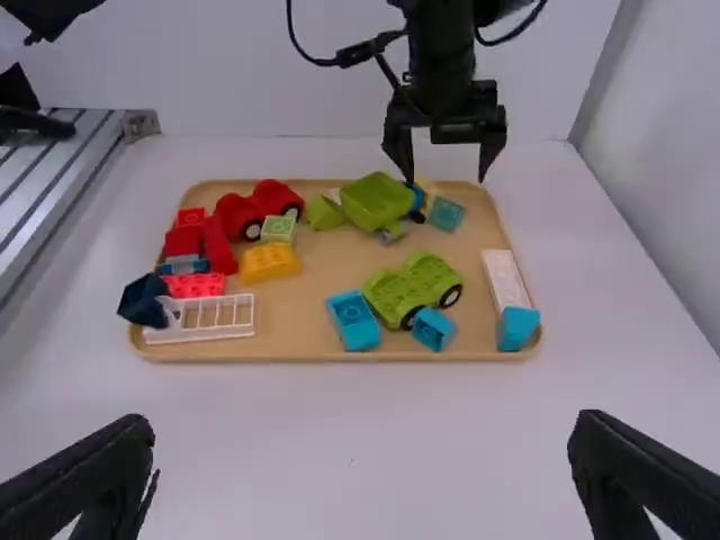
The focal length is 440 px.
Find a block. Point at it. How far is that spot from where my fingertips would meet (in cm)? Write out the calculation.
Where the fingertips would meet: pixel (364, 437), depth ≈ 9.5 cm
Block: pixel (433, 329), depth ≈ 38.8 cm
Ahead = object depth - fingertip depth = 38.8 - 9.5 = 29.3 cm
Right of the fingertips ≈ 6.3 cm
Down from the fingertips ≈ 1.2 cm
Straight-line distance = √(ahead² + right² + down²) = √(29.3² + 6.3² + 1.2²) = 30.0 cm
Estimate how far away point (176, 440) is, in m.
0.338
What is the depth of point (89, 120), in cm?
60.3
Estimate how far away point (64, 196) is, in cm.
48.8
